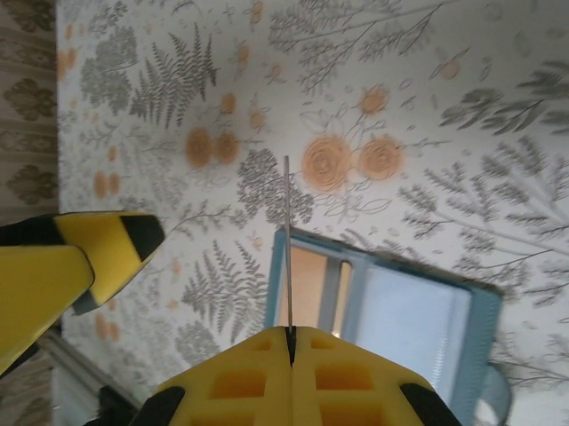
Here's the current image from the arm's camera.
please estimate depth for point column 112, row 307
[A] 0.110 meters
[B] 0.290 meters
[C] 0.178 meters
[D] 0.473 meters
D

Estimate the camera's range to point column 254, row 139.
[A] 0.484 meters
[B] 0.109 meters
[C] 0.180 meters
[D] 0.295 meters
D

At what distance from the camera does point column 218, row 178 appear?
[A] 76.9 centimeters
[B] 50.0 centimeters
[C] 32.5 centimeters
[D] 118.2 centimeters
C

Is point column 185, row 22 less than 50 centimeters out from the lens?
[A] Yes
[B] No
A

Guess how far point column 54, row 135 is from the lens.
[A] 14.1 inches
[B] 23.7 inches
B

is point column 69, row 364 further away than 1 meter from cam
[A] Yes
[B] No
B

